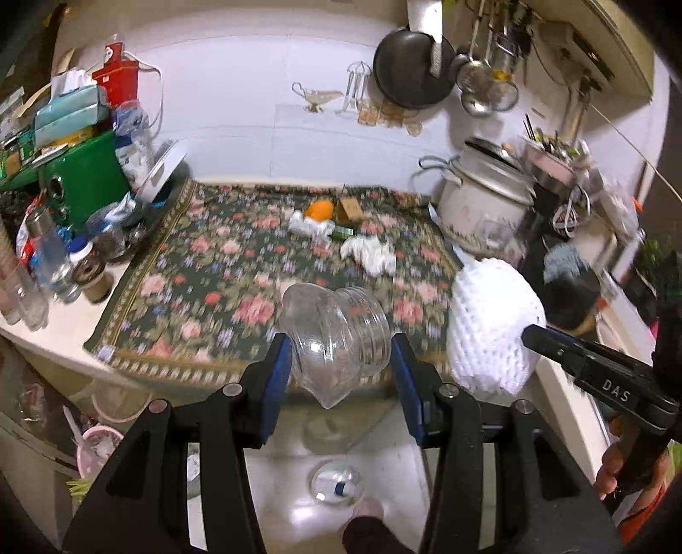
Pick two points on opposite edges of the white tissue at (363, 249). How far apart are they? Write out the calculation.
Actual size ≈ 10.8 cm
Edges: (346, 240), (395, 268)
Size in the image = sqrt((395 - 346)^2 + (268 - 240)^2) = 56 px
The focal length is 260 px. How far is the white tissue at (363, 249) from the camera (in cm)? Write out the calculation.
Depth = focal length * actual size / size in the image = 260 * 10.8 / 56 = 50.1 cm
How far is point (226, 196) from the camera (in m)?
0.66
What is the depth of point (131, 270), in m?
0.39
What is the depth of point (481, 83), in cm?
47.6
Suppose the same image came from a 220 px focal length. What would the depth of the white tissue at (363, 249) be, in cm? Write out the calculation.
Depth = focal length * actual size / size in the image = 220 * 10.8 / 56 = 42.4 cm
